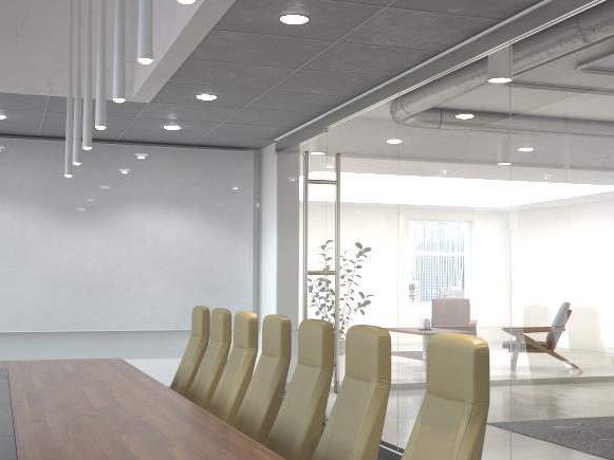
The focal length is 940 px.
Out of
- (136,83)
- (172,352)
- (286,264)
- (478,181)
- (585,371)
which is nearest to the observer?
(585,371)

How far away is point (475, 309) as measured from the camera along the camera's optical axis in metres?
7.11

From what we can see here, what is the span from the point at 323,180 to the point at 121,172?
10.9 feet

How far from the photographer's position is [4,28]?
30.6ft

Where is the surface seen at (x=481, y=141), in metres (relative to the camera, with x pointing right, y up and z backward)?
(1.32, 0.67, -7.08)

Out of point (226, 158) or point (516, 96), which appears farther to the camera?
point (226, 158)

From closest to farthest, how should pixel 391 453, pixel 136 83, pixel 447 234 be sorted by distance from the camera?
pixel 447 234 → pixel 391 453 → pixel 136 83

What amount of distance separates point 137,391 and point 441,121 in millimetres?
3359

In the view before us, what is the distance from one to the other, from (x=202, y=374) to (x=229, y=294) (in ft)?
17.5

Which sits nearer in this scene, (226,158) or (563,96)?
(563,96)

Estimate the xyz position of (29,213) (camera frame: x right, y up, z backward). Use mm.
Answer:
(-3557, 215, -12177)

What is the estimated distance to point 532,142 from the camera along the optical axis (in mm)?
6390

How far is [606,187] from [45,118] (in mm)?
7358

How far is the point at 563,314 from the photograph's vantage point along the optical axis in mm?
5970

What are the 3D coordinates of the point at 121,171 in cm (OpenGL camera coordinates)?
(-246, 77, -1256)

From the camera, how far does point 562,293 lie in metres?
5.99

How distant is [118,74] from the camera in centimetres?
531

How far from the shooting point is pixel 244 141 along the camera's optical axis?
495 inches

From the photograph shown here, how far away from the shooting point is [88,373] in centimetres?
739

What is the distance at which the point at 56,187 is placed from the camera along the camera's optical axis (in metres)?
12.3

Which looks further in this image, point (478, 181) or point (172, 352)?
point (172, 352)

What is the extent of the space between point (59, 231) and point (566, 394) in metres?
8.08

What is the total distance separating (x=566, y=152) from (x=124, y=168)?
777 centimetres
